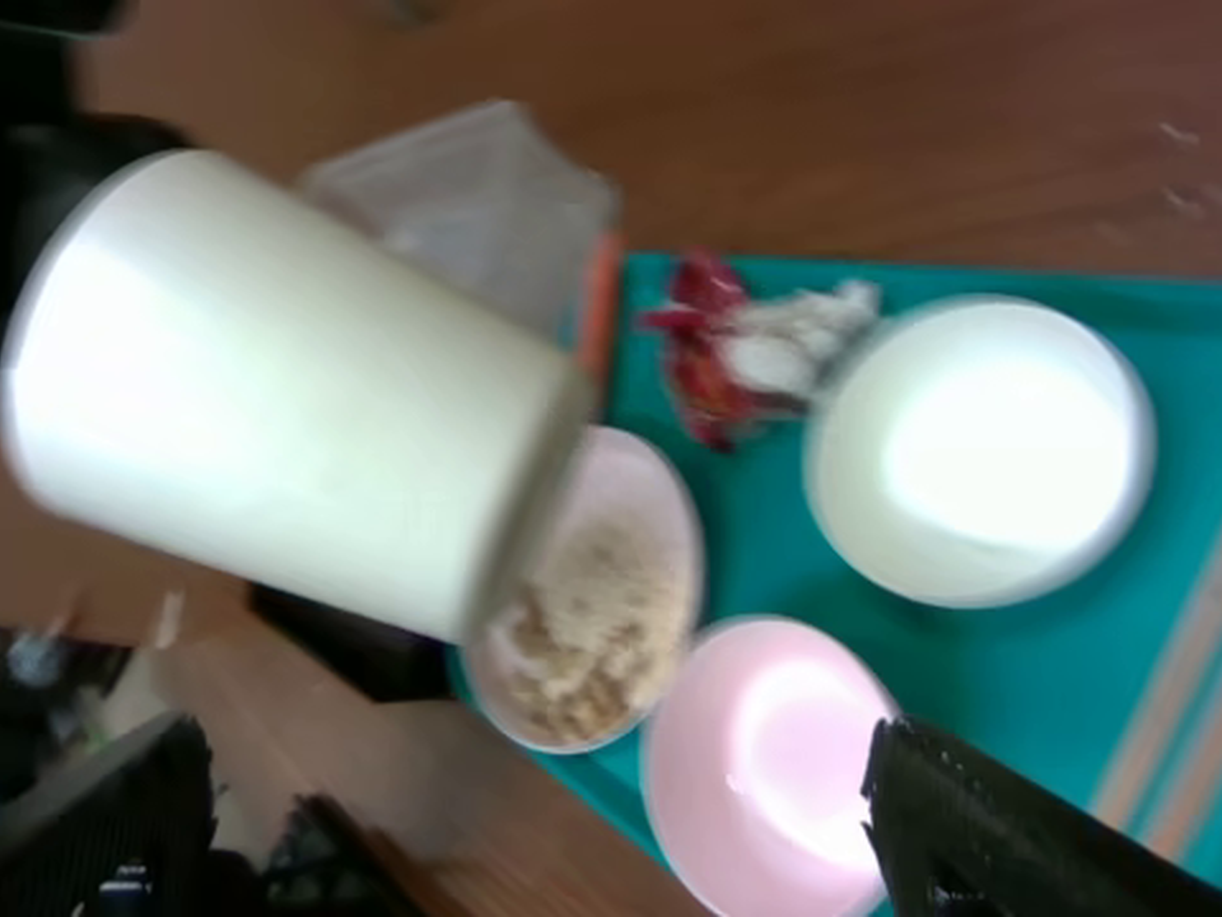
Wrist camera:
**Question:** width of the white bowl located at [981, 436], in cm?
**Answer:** 11.9 cm

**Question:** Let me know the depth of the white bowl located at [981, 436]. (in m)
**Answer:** 0.341 m

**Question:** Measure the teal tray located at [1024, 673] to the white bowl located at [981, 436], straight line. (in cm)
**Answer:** 9.5 cm

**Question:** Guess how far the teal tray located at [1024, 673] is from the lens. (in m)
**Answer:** 0.316 m

